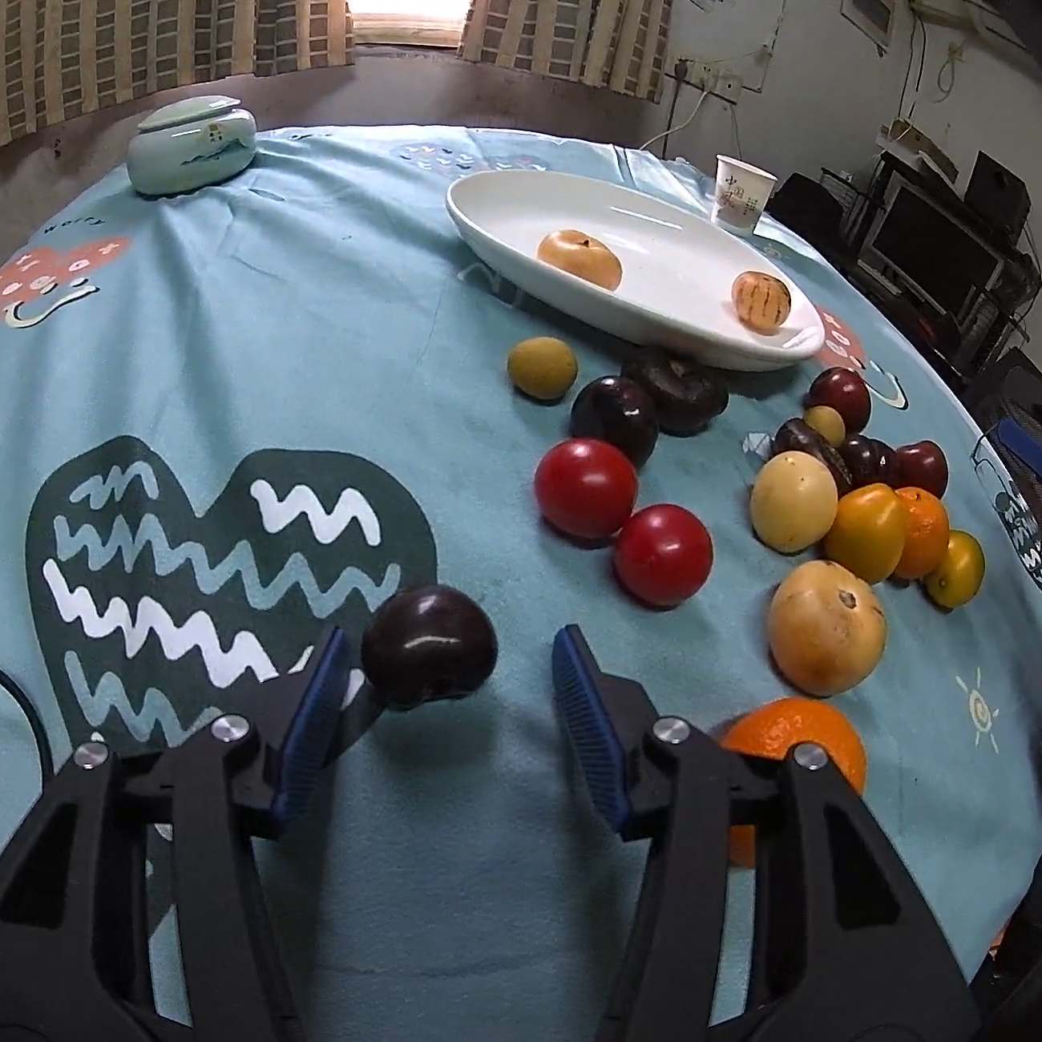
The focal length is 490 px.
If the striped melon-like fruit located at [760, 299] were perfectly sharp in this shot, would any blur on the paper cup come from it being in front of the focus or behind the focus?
behind the focus
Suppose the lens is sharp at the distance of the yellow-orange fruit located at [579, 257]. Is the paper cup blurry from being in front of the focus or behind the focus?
behind the focus
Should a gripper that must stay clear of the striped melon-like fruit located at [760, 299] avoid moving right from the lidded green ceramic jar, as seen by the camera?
yes
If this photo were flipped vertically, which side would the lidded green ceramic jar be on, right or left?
left
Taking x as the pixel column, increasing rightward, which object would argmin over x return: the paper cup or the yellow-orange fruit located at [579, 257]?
the yellow-orange fruit
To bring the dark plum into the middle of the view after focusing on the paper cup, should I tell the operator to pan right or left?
left
